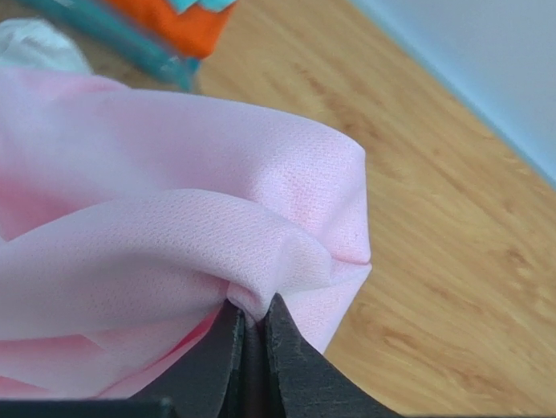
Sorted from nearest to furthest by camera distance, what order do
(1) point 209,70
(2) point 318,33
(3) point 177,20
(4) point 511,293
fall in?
1. (3) point 177,20
2. (1) point 209,70
3. (2) point 318,33
4. (4) point 511,293

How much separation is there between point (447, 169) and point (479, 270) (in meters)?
0.13

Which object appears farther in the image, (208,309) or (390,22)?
(390,22)

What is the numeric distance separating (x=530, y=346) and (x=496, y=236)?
6.01 inches

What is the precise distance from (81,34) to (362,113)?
316 millimetres

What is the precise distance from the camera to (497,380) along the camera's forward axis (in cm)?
64.0

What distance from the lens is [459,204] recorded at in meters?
0.67

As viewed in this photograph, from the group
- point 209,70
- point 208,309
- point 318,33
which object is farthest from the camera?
point 318,33

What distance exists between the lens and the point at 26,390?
16.9 centimetres

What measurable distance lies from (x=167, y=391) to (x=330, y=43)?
57.3 centimetres

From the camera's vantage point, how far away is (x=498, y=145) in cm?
74.1

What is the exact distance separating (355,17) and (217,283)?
575mm

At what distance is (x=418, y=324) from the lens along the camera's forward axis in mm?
586

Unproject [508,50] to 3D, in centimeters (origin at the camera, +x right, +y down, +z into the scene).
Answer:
(28.1, -19.3, 65.5)

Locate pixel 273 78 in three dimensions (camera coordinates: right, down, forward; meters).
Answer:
(-0.006, -0.134, 0.545)

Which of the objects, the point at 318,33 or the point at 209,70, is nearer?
the point at 209,70

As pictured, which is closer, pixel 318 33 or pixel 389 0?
pixel 318 33

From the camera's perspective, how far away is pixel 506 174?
2.427ft

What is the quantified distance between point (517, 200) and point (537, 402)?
0.887 feet

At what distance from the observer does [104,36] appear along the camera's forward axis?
1.403ft

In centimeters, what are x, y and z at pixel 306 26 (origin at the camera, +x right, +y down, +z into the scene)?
(3.1, -20.2, 58.8)

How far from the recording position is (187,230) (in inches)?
4.79

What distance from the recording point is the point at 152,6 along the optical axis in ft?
1.37
